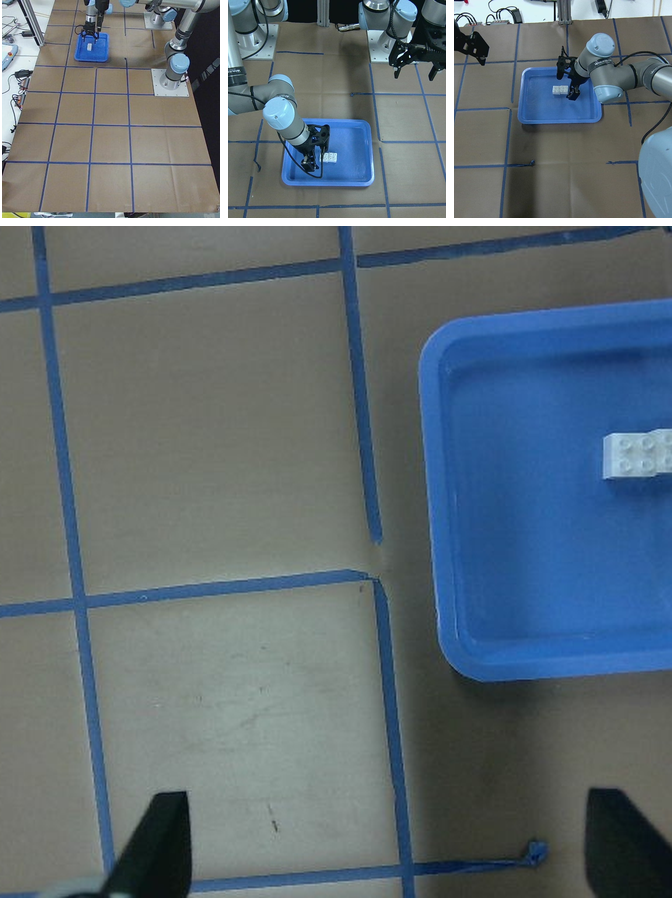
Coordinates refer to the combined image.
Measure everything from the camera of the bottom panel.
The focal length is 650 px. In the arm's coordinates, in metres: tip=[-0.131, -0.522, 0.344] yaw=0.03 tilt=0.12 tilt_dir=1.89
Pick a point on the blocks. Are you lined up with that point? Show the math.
Blocks: at (653, 456)
Where the gripper would land: (376, 637)
Gap right in the picture ≈ 0.205 m
Gap up in the picture ≈ 0.132 m
Picture right, in the arm's axes = (cos(yaw), sin(yaw)) = (cos(0.03), sin(0.03)) = (1.000, 0.030)
Picture up, in the arm's axes = (-sin(yaw), cos(yaw)) = (-0.030, 1.000)
Move = gap right × picture right + gap up × picture up = 0.205 × (1.000, 0.030) + 0.132 × (-0.030, 1.000) = (0.201, 0.138) m
Target = tip + move = (-0.131, -0.522) + (0.201, 0.138) = (0.070, -0.384) m
Distance to move = √(0.201² + 0.138²) = 0.244 m
Lined up (within 0.02 m)? 0.244 ≥ 0.02, so no
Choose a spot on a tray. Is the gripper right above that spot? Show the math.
Tray: at (560, 578)
Where the gripper would land: (376, 637)
Gap right in the picture ≈ 0.143 m
Gap up in the picture ≈ 0.044 m
Picture right, in the arm's axes = (cos(yaw), sin(yaw)) = (cos(0.03), sin(0.03)) = (1.000, 0.030)
Picture up, in the arm's axes = (-sin(yaw), cos(yaw)) = (-0.030, 1.000)
Move = gap right × picture right + gap up × picture up = 0.143 × (1.000, 0.030) + 0.044 × (-0.030, 1.000) = (0.142, 0.048) m
Target = tip + move = (-0.131, -0.522) + (0.142, 0.048) = (0.011, -0.474) m
Distance to move = √(0.142² + 0.048²) = 0.150 m
Lined up (within 0.02 m)? 0.150 ≥ 0.02, so no
